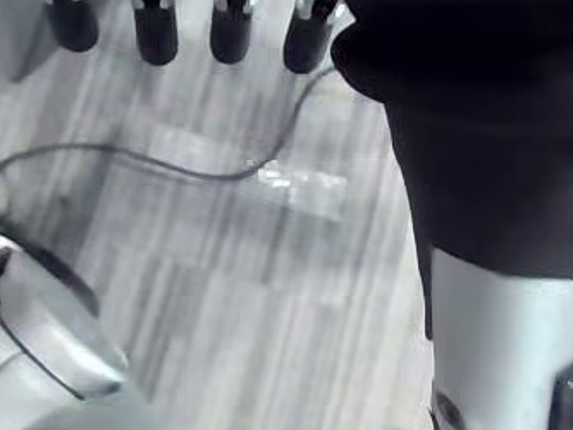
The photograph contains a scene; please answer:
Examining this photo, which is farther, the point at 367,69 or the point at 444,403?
the point at 444,403

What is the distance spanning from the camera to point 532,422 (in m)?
0.101

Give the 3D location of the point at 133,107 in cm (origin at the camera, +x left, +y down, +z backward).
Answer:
(18.7, -13.3, -61.6)

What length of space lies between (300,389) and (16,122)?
49.3 cm

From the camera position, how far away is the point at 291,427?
710 mm

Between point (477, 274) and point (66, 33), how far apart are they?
0.526 ft

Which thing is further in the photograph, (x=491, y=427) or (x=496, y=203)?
(x=491, y=427)

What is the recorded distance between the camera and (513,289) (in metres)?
0.075

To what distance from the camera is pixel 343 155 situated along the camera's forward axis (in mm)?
736

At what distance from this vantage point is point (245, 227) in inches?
26.70

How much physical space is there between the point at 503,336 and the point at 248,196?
1.961 feet

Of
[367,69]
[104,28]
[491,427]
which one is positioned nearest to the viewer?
[367,69]

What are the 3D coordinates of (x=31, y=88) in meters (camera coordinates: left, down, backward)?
(0.298, -0.149, -0.568)

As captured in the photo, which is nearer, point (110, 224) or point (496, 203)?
point (496, 203)

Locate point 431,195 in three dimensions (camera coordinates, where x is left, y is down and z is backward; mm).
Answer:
(-18, -3, -71)

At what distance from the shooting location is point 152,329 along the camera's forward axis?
62.9 cm

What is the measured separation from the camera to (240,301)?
0.678m

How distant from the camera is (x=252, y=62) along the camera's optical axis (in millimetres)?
677

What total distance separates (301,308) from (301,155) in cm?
20.4

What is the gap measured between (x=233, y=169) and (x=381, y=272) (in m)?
0.259

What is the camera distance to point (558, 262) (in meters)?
0.068

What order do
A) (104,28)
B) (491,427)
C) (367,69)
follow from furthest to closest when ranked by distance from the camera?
(104,28) → (491,427) → (367,69)

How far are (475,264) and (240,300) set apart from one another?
61.8 cm
